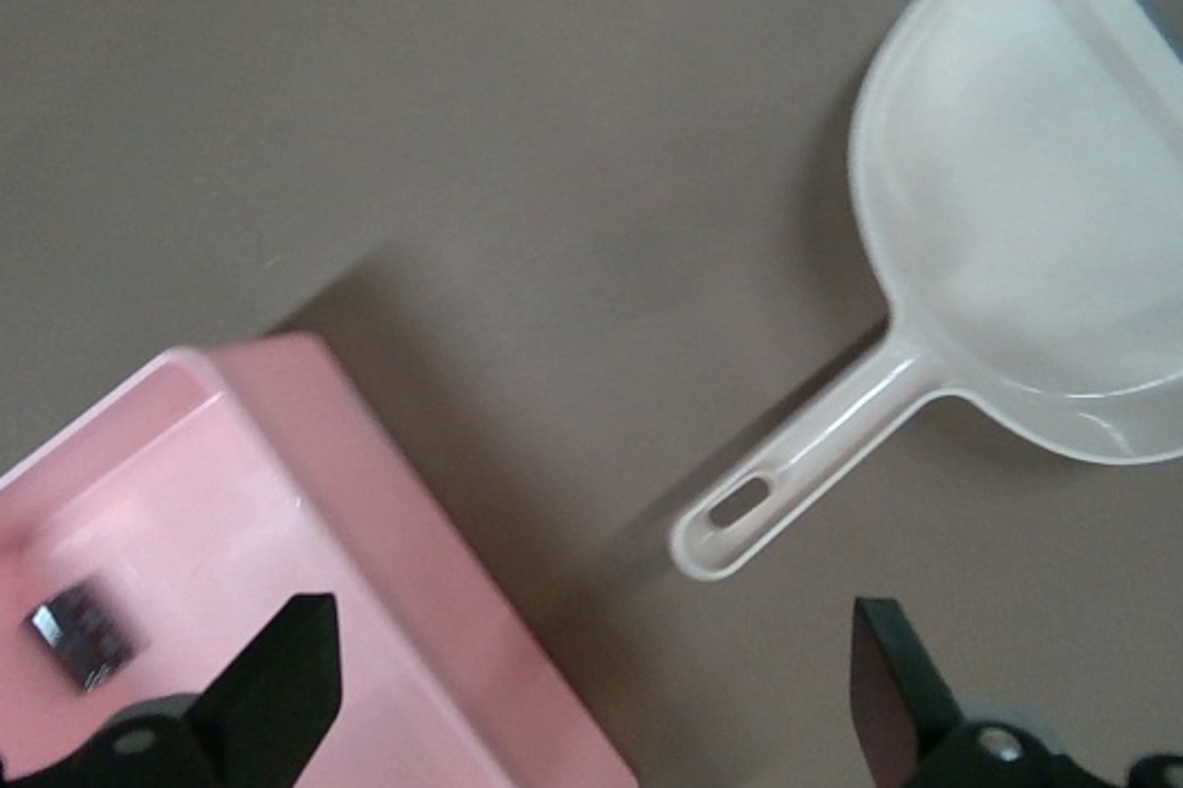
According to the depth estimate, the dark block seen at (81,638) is 46.4 cm from the camera.
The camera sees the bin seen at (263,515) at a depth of 45.2 cm.
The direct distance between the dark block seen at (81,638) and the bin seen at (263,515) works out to 12.5 cm.
